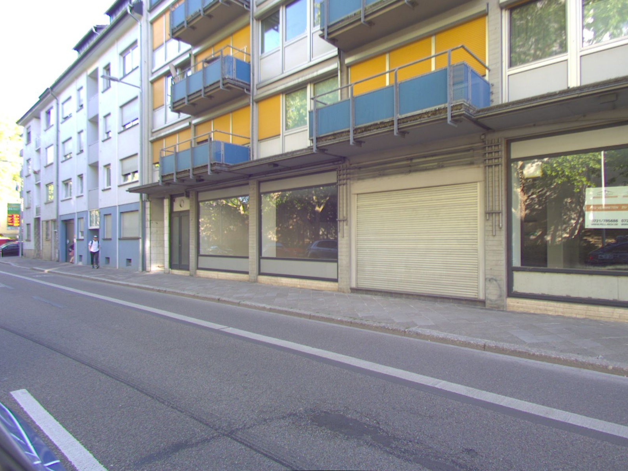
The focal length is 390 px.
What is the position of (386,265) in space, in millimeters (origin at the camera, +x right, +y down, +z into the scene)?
(1809, 729, 9643)

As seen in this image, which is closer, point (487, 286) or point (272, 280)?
point (487, 286)

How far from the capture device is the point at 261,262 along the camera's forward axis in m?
13.1

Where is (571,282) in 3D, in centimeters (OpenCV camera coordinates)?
(468, 83, 691)

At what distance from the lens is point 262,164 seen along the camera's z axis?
11.4 meters

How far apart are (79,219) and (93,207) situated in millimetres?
3070

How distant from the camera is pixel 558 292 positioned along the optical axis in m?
7.05

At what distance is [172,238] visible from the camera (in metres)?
17.4

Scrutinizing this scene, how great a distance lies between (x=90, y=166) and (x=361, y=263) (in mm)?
22047

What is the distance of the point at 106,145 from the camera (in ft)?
74.9

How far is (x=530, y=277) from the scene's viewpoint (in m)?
7.40

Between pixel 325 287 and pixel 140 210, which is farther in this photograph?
pixel 140 210

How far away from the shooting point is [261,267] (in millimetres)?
13116

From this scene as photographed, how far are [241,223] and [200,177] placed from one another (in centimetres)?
439

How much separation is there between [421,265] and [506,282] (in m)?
1.94

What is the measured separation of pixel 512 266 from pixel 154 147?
16.6 m

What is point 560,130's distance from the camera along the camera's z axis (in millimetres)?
7022

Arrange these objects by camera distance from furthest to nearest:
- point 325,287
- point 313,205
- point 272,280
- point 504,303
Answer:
point 313,205 > point 272,280 > point 325,287 > point 504,303

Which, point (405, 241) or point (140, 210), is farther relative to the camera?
point (140, 210)

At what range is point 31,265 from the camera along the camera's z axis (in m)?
30.2

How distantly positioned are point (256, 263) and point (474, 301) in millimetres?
7355

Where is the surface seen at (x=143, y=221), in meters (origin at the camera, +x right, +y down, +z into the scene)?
(-8.14, -0.62, 19.18)

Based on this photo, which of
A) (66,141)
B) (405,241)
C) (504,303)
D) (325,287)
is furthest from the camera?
(66,141)
